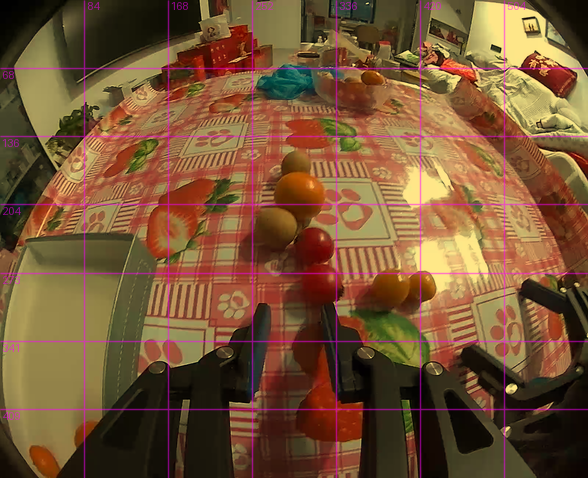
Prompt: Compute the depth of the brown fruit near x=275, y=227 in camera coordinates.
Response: 13.9 centimetres, roughly.

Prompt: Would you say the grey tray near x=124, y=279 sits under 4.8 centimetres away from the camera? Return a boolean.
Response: false

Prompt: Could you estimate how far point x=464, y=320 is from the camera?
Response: 12.4 centimetres.

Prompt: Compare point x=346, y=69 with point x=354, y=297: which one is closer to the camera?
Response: Point x=354, y=297.

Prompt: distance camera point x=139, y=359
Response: The camera is 11.0 centimetres from point x=139, y=359.

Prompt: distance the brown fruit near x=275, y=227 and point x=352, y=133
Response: About 18.2 centimetres.

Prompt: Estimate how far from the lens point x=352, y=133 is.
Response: 24.1 centimetres from the camera.

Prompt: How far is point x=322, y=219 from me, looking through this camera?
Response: Point x=322, y=219 sits about 16.9 centimetres away.

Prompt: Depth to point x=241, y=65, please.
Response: Looks like 177.0 centimetres.

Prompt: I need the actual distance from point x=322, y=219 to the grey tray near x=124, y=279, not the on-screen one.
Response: Straight line: 14.3 centimetres.

